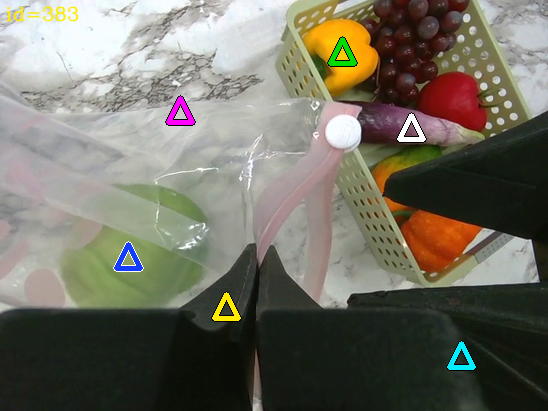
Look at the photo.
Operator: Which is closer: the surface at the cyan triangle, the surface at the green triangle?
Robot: surface at the cyan triangle
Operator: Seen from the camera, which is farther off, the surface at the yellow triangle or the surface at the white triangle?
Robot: surface at the white triangle
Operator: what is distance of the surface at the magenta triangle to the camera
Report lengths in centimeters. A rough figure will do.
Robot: 35
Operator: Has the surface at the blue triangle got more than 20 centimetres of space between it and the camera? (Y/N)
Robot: Y
